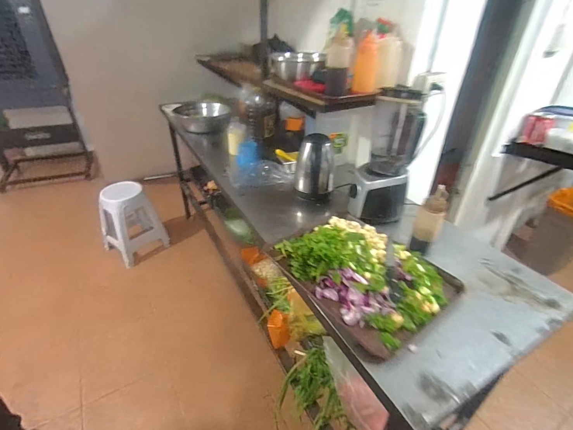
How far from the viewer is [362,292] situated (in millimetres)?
746

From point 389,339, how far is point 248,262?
1079 mm

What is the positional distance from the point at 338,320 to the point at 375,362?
110mm

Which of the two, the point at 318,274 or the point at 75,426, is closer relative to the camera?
the point at 318,274

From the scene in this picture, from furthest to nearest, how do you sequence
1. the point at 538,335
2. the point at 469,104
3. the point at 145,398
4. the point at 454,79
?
the point at 469,104, the point at 145,398, the point at 454,79, the point at 538,335

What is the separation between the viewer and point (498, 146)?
1773 mm

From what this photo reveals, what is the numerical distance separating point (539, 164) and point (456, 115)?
0.66 metres

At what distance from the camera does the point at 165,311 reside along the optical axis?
201.1 centimetres

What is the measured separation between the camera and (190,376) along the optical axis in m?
1.67

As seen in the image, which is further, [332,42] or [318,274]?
[332,42]

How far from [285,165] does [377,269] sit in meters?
0.67

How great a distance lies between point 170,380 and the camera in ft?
5.38

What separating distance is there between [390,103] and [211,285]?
1.76 metres

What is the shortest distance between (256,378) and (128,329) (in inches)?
33.83

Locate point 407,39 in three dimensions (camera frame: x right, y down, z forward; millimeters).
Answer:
(416, -601, 1057)

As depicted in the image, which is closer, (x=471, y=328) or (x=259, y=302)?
(x=471, y=328)

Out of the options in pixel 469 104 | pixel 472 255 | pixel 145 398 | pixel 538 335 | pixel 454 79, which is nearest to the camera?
pixel 538 335

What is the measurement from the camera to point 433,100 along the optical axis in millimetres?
1150

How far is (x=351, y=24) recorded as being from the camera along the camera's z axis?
113.2 centimetres

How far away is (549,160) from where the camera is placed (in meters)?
1.74

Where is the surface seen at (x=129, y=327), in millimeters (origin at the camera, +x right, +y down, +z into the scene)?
(-963, 690, 1890)

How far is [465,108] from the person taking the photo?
1794 millimetres

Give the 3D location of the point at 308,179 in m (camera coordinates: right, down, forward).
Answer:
(0.080, -0.129, 1.109)
